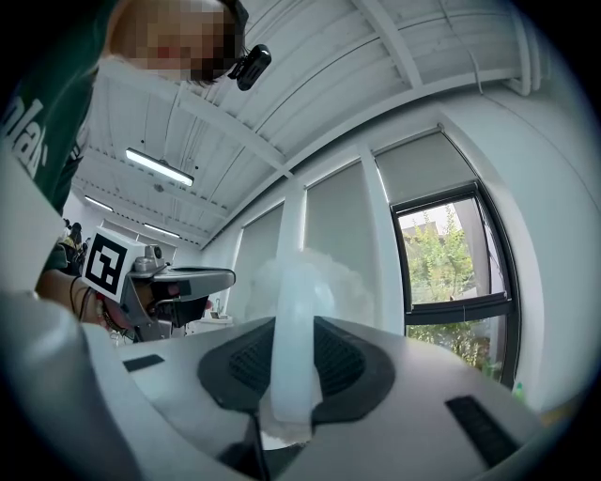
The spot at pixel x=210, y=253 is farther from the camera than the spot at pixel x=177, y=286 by 12.1 feet.
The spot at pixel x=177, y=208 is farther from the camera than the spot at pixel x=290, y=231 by 4.1 feet.
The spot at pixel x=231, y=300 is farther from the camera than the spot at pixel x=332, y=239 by 3.1 feet.
